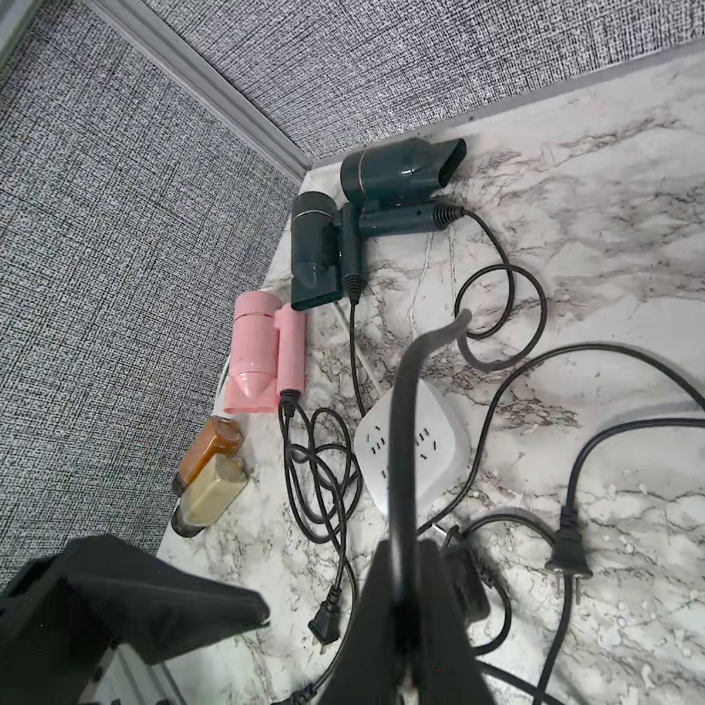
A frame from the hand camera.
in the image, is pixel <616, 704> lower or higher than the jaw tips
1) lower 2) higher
1) lower
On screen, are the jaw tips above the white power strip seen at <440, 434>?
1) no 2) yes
1) no
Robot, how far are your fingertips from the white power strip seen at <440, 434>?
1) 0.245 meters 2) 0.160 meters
1) 0.245 meters
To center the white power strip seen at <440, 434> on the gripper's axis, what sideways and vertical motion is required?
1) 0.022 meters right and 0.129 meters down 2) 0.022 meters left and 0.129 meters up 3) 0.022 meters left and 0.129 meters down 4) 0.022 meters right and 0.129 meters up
1) 0.022 meters right and 0.129 meters down
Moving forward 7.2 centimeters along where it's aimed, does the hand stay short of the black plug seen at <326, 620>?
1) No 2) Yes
2) Yes
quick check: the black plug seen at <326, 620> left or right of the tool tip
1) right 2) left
2) left
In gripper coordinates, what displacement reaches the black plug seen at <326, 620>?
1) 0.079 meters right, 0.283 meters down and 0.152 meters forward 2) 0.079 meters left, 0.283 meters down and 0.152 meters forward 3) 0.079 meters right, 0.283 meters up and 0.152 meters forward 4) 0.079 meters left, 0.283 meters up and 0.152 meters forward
2) 0.079 meters left, 0.283 meters down and 0.152 meters forward
